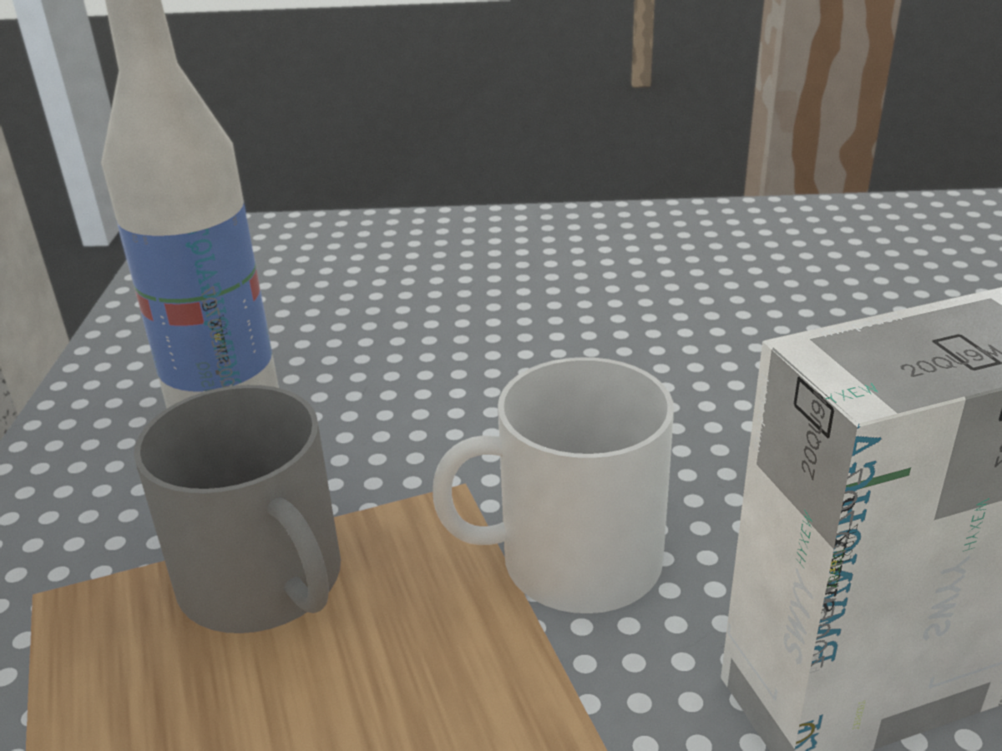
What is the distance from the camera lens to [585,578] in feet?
1.686

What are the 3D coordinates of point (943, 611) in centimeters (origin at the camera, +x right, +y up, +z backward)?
(18.2, -9.7, -41.2)

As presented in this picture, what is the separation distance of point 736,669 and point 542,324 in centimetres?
36.7

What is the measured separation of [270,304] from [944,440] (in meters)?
0.587

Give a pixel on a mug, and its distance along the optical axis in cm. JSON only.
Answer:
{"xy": [574, 501], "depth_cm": 48.7}

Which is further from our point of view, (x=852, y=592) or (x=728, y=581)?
(x=728, y=581)

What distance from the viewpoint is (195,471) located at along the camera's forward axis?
0.560 m

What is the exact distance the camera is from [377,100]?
344.7 cm

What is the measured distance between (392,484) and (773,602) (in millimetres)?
274

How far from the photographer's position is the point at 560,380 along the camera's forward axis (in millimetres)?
548

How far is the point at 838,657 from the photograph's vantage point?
15.92 inches

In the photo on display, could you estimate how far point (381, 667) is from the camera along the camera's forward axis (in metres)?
0.503

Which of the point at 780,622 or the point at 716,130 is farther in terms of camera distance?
the point at 716,130

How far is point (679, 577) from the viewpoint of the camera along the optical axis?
54.8cm

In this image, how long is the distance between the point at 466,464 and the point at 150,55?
0.301m

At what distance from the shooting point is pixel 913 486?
363 mm

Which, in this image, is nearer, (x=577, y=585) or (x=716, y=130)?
(x=577, y=585)

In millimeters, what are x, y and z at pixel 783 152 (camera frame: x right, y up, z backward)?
(538, 425, -1913)
